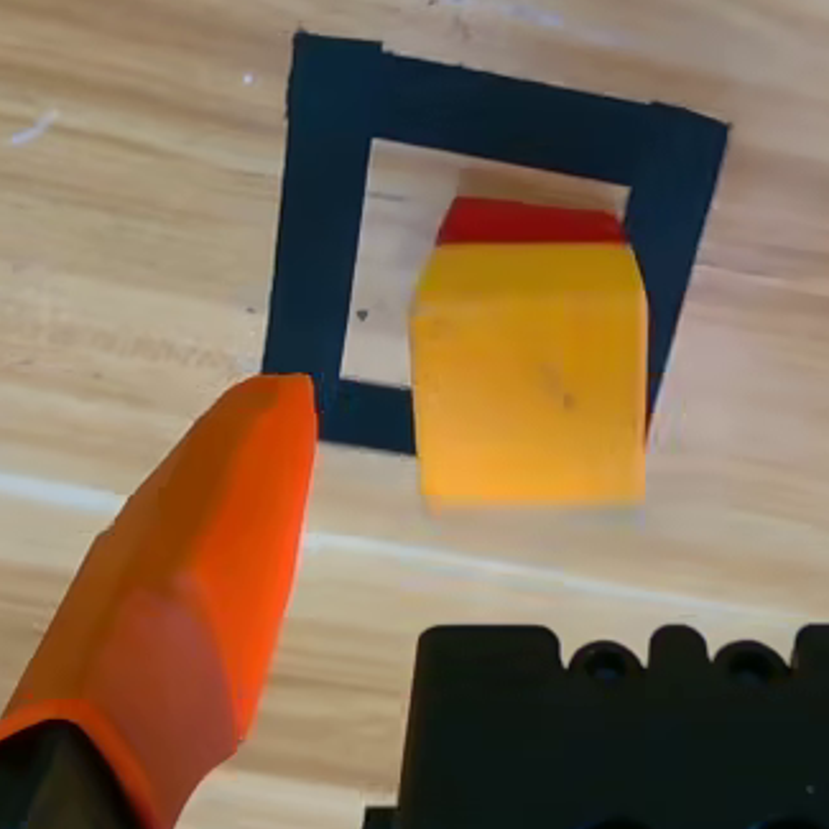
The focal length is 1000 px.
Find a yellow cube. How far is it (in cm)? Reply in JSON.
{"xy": [526, 330], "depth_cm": 16.9}
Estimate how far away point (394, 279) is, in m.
0.249
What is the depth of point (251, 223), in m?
0.243
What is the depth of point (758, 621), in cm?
28.7
